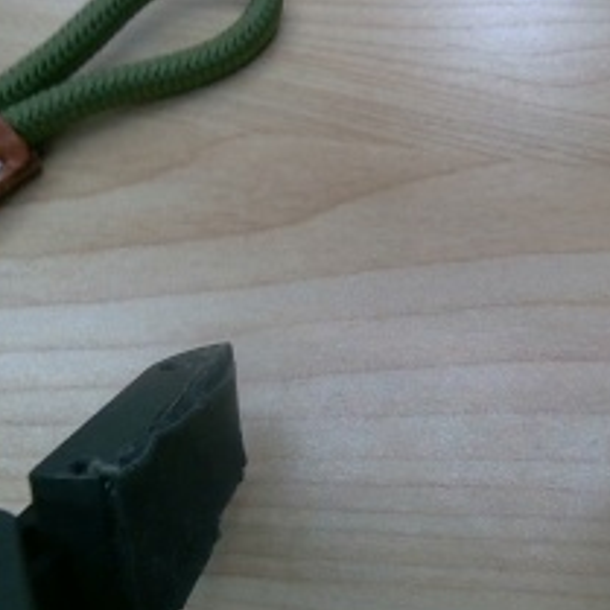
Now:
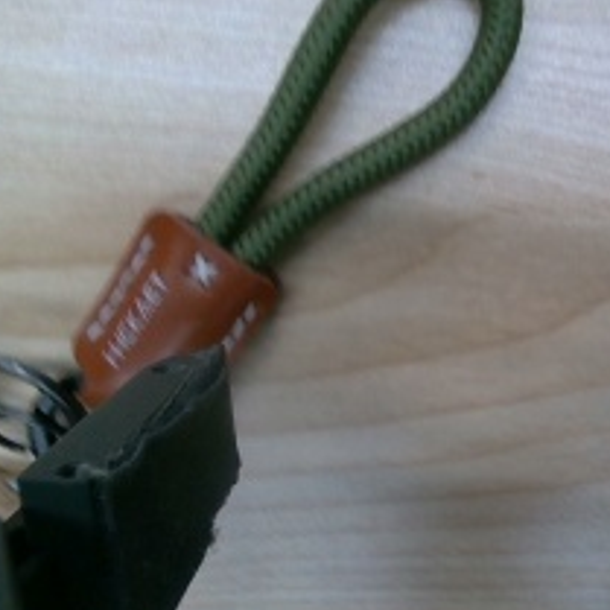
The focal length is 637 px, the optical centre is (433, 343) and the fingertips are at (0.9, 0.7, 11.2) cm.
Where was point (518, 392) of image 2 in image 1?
[255, 277]
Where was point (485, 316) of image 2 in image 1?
[233, 209]
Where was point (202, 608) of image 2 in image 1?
out of view
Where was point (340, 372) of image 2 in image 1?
[77, 251]
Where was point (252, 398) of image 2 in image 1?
out of view
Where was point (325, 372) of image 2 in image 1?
[63, 251]
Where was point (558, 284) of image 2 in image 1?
[304, 187]
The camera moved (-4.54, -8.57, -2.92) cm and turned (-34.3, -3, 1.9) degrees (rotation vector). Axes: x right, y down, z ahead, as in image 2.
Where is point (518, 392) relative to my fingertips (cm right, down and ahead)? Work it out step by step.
In image 1: (255, 277)
Lens distortion: small
Without the rotation = (255, 277) rotated by (34.3, 3, -1.9) degrees = (234, -182)
Shift in y = -182 - 392 = -574 px
Pixels from centre = -182 - 343 = -525 px
Depth = (focal length * move down - pixels from centre * move ahead) / shift = (637 * (-8.57) - (-525) * (-2.92)) / (-574) = (-5459.09 - 1533) / (-574) = -6992.09 / (-574) = 12.2 cm
Right of the camera = (x - centre x) * depth / focal length = (518 - 433) * 12.2 / 637 = 1.6 cm
Down from the camera = (y - centre y) * depth / focal length = (392 - 343) * 12.2 / 637 = 0.9 cm
From the fingertips = (right, down, depth) - fingertips = (1.6, 0.9, 12.2) - (0.9, 0.7, 11.2) = (0.7, 0.2, 1.0) cm
If I closed now, would that point be between the fingertips? maybe
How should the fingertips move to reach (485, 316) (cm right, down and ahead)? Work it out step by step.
In image 1: (233, 209)
Lens distortion: small
Without the rotation = (233, 209) rotated by (34.3, 3, -1.9) degrees = (184, -301)
Shift in y = -301 - 316 = -617 px
Pixels from centre = -301 - 343 = -644 px
Depth = (focal length * move down - pixels from centre * move ahead) / shift = (637 * (-8.57) - (-644) * (-2.92)) / (-617) = (-5459.09 - 1880.48) / (-617) = -7339.57 / (-617) = 11.9 cm
Right of the camera = (x - centre x) * depth / focal length = (485 - 433) * 11.9 / 637 = 1.0 cm
Down from the camera = (y - centre y) * depth / focal length = (316 - 343) * 11.9 / 637 = -0.5 cm
From the fingertips = (right, down, depth) - fingertips = (1.0, -0.5, 11.9) - (0.9, 0.7, 11.2) = (0.1, -1.2, 0.7) cm
If I closed now, would that point be between the fingertips? maybe
